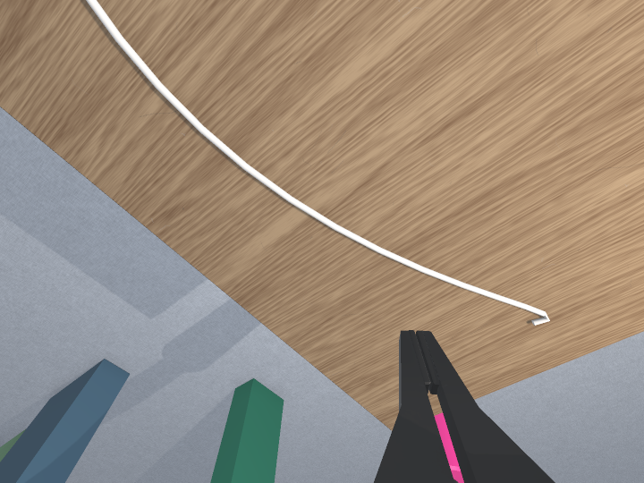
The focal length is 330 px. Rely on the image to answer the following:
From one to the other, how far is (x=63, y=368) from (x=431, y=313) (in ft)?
5.705

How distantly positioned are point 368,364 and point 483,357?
0.360ft

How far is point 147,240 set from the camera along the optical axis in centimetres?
108.7

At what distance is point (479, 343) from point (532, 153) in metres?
0.177

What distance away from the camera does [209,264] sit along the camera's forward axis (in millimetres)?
258

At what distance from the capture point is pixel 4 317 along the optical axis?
1269 millimetres

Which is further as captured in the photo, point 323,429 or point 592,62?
point 323,429

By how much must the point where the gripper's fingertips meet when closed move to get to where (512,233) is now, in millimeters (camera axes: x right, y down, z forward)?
(107, -41, 120)

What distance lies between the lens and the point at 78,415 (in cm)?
120.2

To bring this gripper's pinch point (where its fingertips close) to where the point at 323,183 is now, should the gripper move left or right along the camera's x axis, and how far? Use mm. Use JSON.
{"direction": "left", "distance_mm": 34}

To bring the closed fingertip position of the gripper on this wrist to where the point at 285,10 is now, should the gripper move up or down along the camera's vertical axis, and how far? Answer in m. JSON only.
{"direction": "up", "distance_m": 0.158}

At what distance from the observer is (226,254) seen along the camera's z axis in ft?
0.831

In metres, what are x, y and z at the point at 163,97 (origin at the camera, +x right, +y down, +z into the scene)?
(-0.096, -0.087, 0.196)

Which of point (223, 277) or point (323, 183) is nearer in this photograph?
point (323, 183)

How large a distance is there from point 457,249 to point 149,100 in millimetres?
233

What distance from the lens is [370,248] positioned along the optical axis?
244mm

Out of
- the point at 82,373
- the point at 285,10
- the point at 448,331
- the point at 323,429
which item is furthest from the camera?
the point at 323,429

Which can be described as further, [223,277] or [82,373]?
[82,373]

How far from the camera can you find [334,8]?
173 millimetres

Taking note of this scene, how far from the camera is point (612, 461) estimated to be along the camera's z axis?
178.1 centimetres

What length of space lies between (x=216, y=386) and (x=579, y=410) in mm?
1710

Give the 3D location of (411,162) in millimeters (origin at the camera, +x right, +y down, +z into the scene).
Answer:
(59, -52, 215)

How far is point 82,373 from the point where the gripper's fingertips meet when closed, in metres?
1.795

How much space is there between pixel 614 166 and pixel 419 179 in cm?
12.7

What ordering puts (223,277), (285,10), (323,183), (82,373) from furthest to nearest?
(82,373) → (223,277) → (323,183) → (285,10)

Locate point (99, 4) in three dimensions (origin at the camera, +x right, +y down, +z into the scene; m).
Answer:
(-0.118, -0.126, 0.173)

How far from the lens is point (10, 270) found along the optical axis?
3.789 ft
